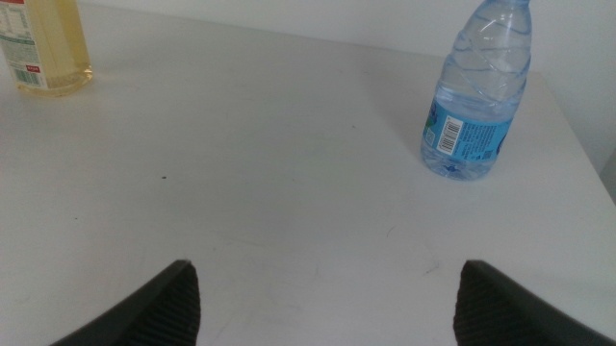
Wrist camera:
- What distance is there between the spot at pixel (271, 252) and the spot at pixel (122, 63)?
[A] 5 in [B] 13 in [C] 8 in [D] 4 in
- [B] 13 in
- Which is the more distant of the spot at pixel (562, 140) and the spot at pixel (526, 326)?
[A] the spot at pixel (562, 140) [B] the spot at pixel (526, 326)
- [A] the spot at pixel (562, 140)
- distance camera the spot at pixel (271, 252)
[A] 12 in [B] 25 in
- [A] 12 in
